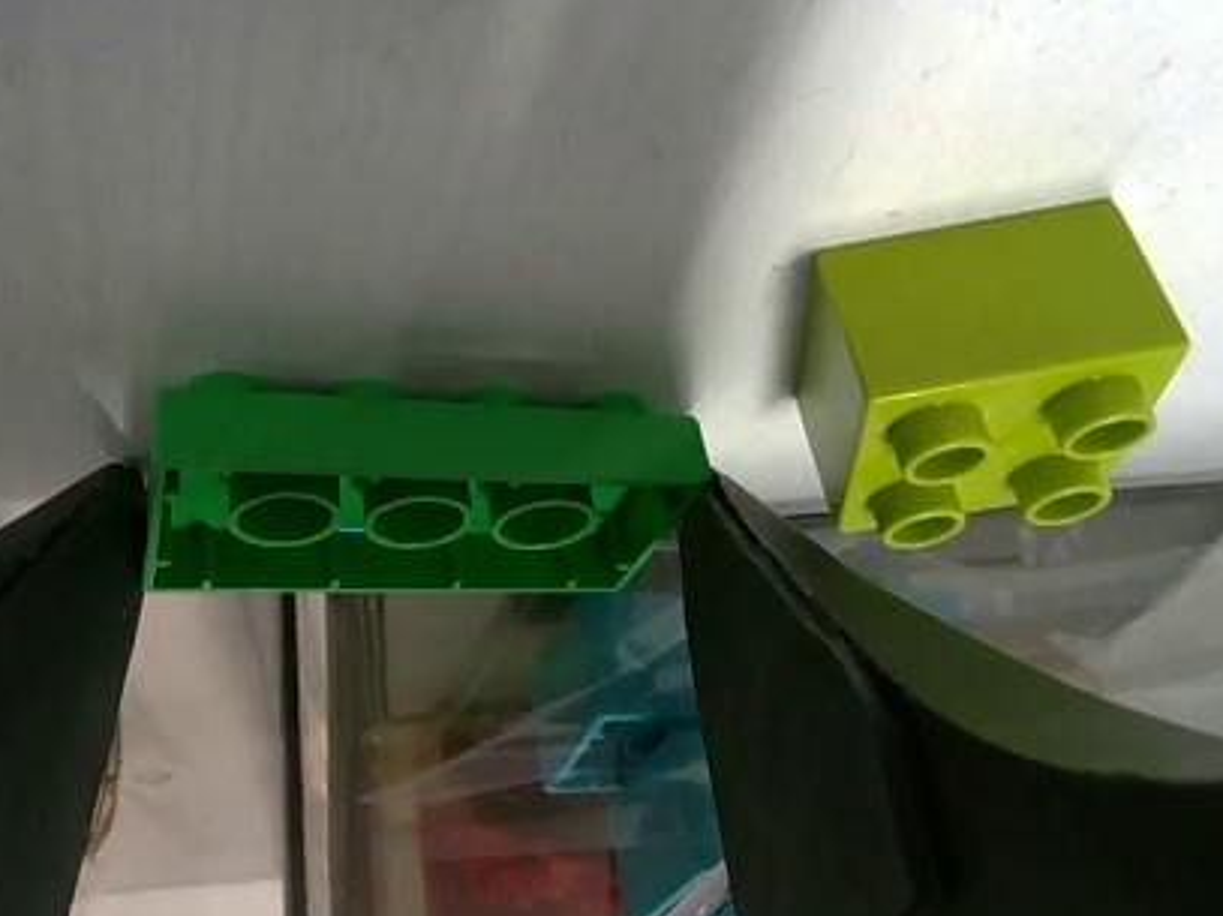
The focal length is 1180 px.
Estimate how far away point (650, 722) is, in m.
0.156
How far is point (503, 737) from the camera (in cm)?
15.2
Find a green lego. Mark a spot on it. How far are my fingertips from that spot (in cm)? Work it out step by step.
Where the fingertips would meet: pixel (410, 476), depth ~ 14.9 cm
Green lego: pixel (984, 358), depth ~ 11.4 cm
Forward = object depth - fingertip depth = 11.4 - 14.9 = -3.5 cm
Right of the fingertips ~ 5.7 cm
Down from the fingertips ~ -1.5 cm
Distance = sqrt(forward**2 + right**2 + down**2) = sqrt((-3.5)**2 + 5.7**2 + (-1.5)**2) = 6.9 cm
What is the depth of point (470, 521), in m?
0.135
